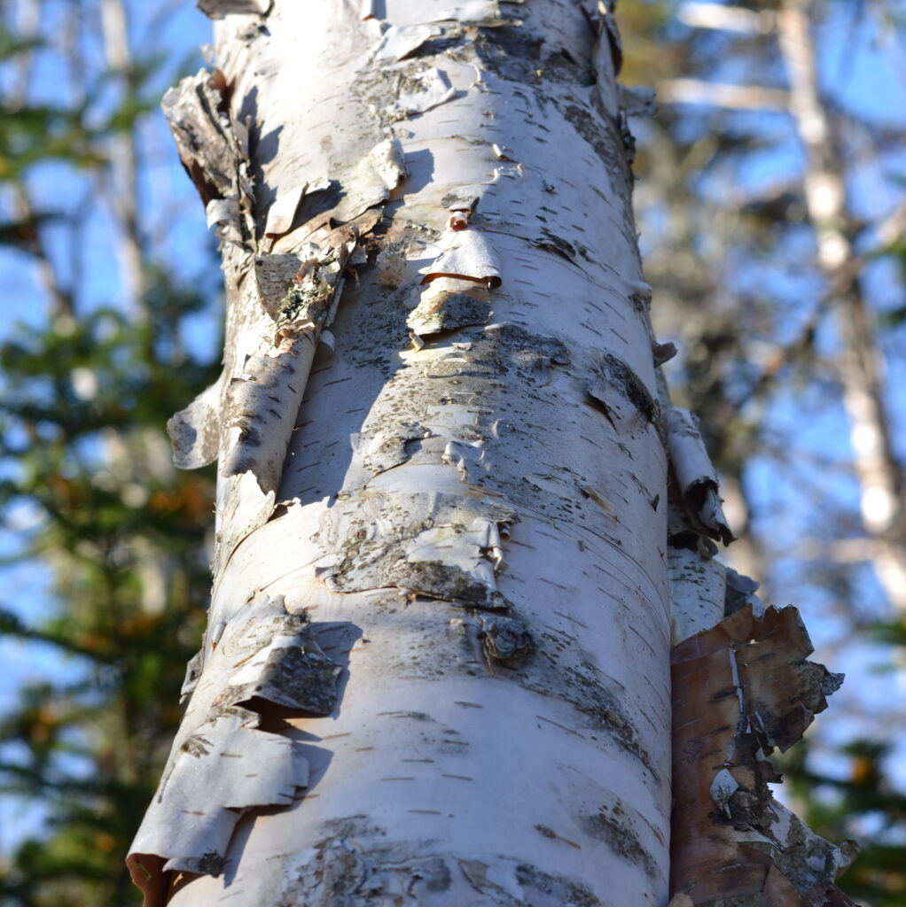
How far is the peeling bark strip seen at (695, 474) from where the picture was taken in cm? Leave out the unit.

71.5

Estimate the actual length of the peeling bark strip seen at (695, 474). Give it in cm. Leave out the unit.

6.8

